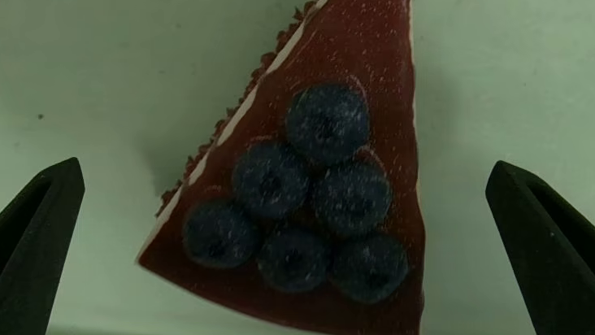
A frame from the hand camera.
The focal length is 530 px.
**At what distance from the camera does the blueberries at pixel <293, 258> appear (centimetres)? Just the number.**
11.0

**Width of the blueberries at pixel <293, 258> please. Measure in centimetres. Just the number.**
1.4

